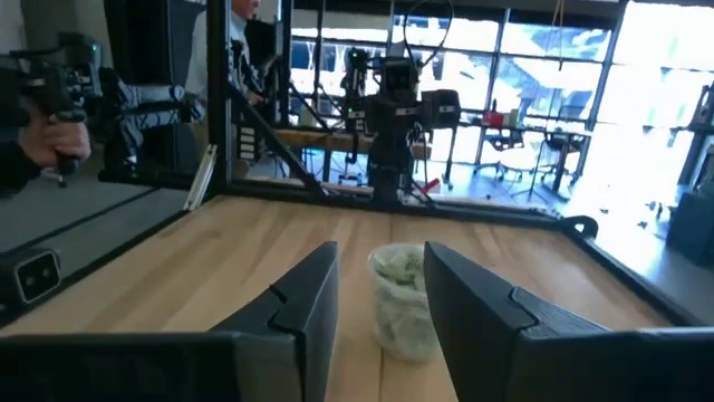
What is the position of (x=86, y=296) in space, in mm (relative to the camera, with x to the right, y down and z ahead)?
(-299, 107, 400)

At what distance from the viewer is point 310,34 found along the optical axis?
14.228 feet

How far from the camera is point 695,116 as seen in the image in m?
3.81

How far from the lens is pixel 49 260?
386 mm

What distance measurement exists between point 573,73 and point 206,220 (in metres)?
4.72

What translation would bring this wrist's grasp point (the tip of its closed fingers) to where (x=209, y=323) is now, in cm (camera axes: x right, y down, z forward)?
(-16.3, 11.0, 26.8)

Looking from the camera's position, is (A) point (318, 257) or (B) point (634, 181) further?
(B) point (634, 181)

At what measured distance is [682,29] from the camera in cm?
386.5

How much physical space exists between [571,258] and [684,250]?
10.835 ft

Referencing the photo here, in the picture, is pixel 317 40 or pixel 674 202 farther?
pixel 317 40

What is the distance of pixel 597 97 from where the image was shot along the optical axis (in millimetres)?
4140

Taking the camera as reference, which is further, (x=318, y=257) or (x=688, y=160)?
(x=688, y=160)

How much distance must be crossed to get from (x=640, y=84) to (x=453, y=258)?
5229 millimetres

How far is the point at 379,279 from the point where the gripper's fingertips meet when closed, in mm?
219

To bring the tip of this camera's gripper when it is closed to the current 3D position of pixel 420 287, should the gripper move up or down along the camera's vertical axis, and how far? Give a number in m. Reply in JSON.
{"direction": "down", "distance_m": 0.060}

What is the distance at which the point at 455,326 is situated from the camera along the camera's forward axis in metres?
0.08

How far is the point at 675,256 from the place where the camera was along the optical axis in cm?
297.7

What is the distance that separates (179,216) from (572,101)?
469.7cm

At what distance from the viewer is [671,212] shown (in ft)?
10.68

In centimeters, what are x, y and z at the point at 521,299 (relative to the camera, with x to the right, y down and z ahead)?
(3.1, 1.9, 6.8)

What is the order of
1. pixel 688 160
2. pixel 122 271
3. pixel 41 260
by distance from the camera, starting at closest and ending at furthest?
pixel 41 260 < pixel 122 271 < pixel 688 160

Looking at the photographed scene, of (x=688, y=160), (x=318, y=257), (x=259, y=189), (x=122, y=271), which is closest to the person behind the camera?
(x=318, y=257)

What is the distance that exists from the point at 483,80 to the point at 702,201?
7.854ft

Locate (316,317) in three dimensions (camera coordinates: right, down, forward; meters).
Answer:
(-0.008, 0.023, 0.072)

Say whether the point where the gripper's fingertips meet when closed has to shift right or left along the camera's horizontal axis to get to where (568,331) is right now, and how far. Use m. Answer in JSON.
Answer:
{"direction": "right", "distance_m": 0.023}

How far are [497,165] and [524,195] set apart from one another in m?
0.74

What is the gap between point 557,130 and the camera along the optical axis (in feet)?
13.73
